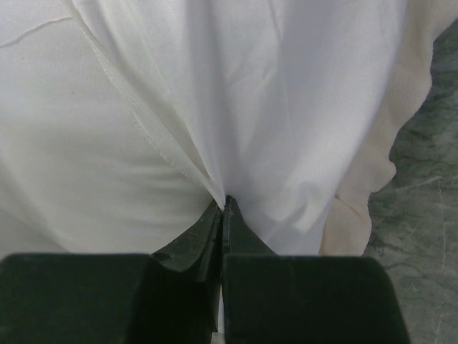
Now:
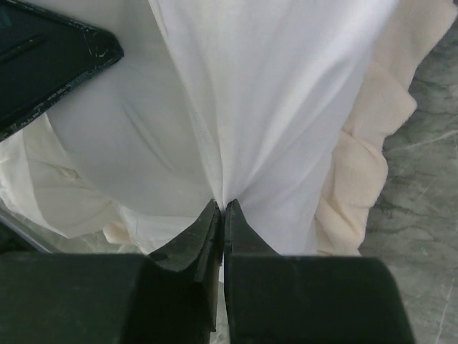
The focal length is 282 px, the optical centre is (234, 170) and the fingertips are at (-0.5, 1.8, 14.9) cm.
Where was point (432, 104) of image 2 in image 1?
[417, 152]
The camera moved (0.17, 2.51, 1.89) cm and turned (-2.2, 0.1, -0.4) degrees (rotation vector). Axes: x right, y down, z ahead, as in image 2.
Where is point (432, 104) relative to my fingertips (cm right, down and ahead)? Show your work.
Same point in image 1: (417, 152)
Lens distortion: small
With the camera's turn undone = (417, 152) rotated by (2.2, -0.1, 0.4) degrees = (417, 142)
Parallax in y = 142 - 104 = 38 px
Pixels from centre = 142 - 170 = -28 px
Depth = (focal length × move down - pixels from centre × move ahead) / parallax = (282 × 2.51 - (-28) × 1.89) / 38 = (707.82 - (-52.92)) / 38 = 760.74 / 38 = 20.0 cm
Right of the camera ≈ 14.2 cm
Down from the camera ≈ -4.7 cm
From the fingertips = (right, down, depth) - fingertips = (14.2, -4.7, 20.0) - (-0.5, 1.8, 14.9) = (14.7, -6.5, 5.1) cm
Would closing now pinch that exact spot? no
